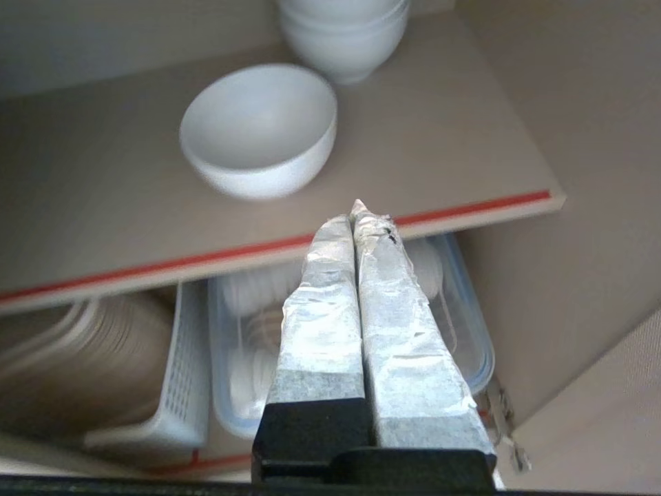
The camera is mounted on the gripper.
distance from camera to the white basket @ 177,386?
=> I'd say 55.7cm.
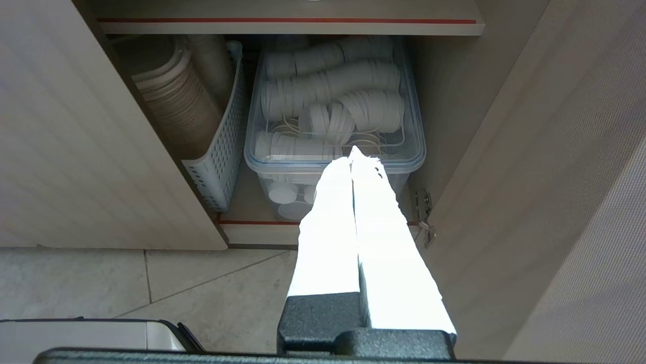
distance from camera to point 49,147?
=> I'd say 42.1cm.
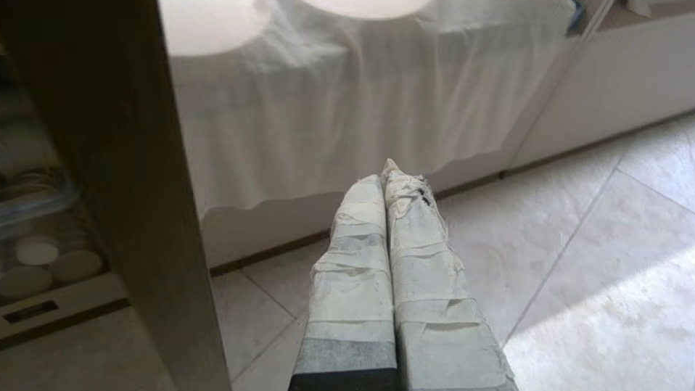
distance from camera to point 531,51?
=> I'd say 83.8cm.
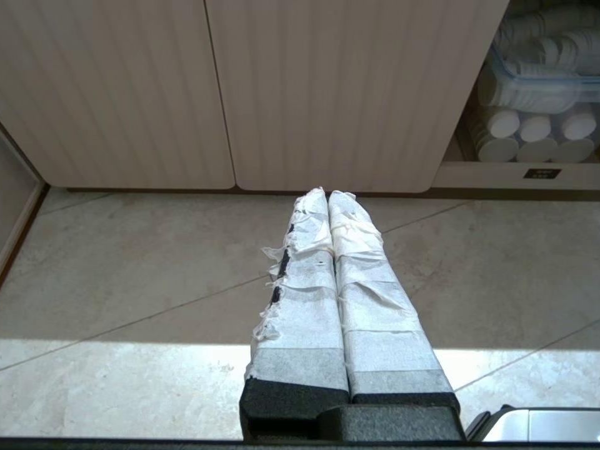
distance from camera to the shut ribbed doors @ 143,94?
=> I'd say 70.3cm.
